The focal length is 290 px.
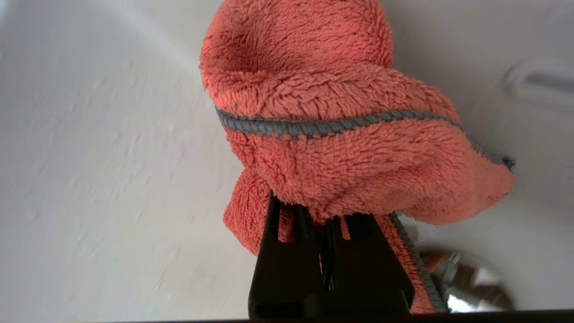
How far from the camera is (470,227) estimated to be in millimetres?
198

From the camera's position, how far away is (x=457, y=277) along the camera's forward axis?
19.2 centimetres

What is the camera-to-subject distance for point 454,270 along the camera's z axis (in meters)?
0.19

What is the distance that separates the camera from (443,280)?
19.1cm

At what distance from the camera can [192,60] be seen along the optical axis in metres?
0.22

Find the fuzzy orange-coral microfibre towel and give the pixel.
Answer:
[340, 147]
